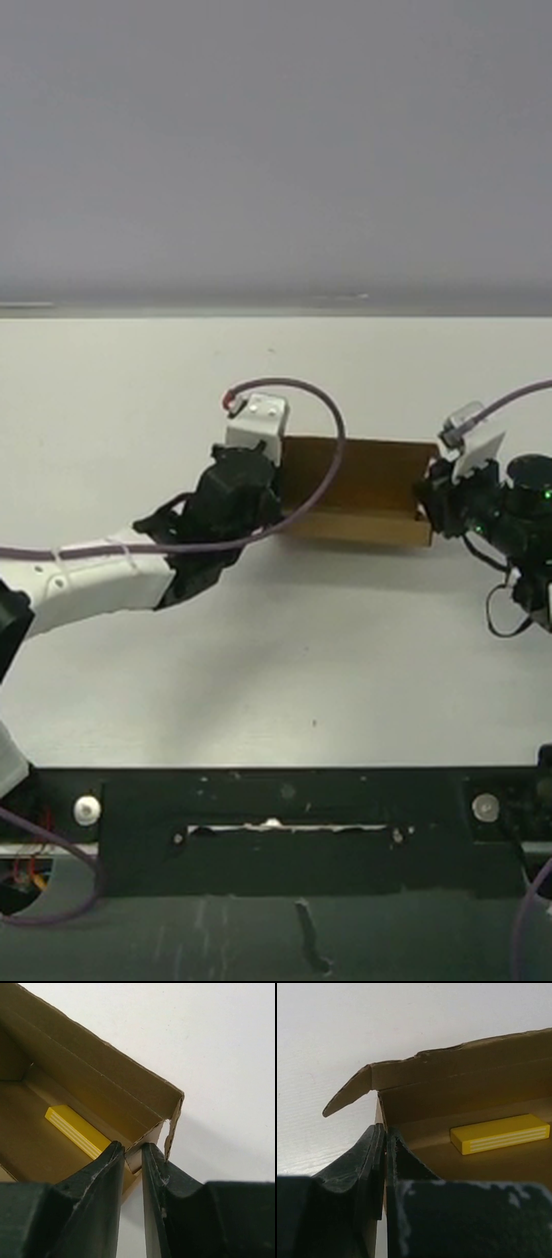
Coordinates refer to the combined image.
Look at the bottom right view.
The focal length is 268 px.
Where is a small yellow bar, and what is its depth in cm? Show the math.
Pixel: (501, 1134)
Edges: (452, 1142), (549, 1124)
Span in pixels = √((549 − 452)² + (1142 − 1124)²) = 99 px
Physical span ≈ 8.7 cm
Depth = focal length × physical span ÷ span in pixels = 268 × 8.7 ÷ 99 = 23.6 cm
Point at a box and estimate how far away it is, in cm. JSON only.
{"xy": [501, 1078], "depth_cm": 17.8}
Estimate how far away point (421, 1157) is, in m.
0.236
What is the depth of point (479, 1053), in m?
0.142
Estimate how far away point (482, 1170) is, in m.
0.221
